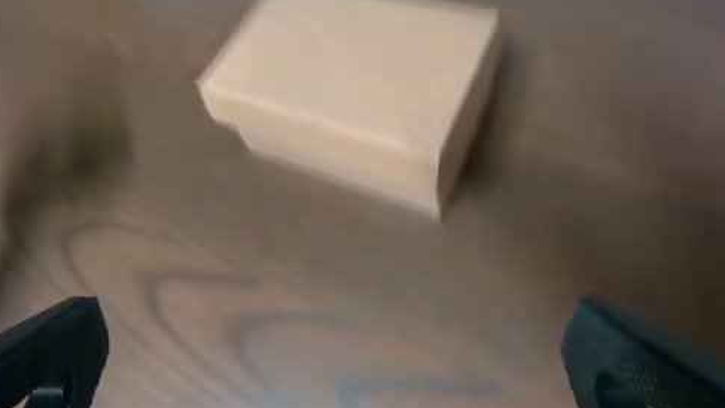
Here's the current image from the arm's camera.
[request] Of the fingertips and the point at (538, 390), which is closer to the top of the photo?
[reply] the fingertips
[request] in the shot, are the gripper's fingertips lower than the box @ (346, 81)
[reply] yes
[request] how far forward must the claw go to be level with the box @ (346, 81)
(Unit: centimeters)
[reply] approx. 27 centimeters
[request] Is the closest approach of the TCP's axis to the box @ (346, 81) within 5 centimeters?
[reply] yes
